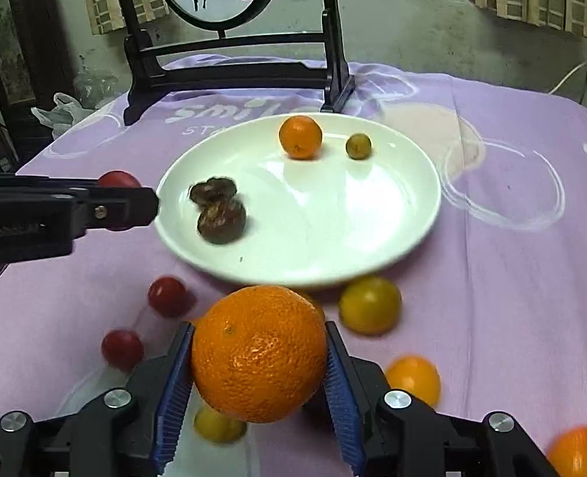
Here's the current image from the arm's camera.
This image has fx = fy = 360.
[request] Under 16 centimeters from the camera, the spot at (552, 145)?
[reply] Nope
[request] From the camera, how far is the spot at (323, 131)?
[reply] 39.9 centimeters
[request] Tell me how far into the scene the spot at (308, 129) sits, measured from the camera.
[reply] 35.9 centimeters
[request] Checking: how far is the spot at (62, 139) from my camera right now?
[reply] 50.9 centimeters
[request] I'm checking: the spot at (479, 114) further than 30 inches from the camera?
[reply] Nope
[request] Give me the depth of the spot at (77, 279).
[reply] 28.9 centimeters
